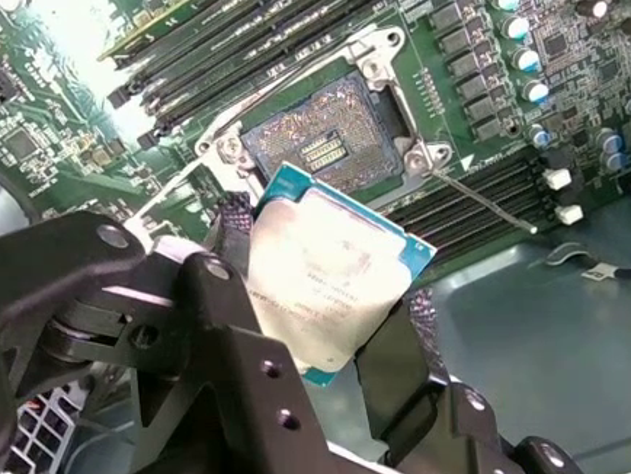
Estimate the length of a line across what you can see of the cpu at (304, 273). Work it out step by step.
Actual size ≈ 3.9 cm
Edges: (250, 241), (383, 320)
Apparent size = √((383 − 250)² + (320 − 241)²) = 155 px
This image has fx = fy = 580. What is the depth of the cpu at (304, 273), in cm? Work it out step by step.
Depth = focal length × actual size ÷ apparent size = 580 × 3.9 ÷ 155 = 14.6 cm
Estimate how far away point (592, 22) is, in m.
0.232
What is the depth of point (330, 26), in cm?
23.4
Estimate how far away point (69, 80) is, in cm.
25.1
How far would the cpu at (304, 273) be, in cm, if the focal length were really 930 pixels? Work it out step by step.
Depth = focal length × actual size ÷ apparent size = 930 × 3.9 ÷ 155 = 23.4 cm
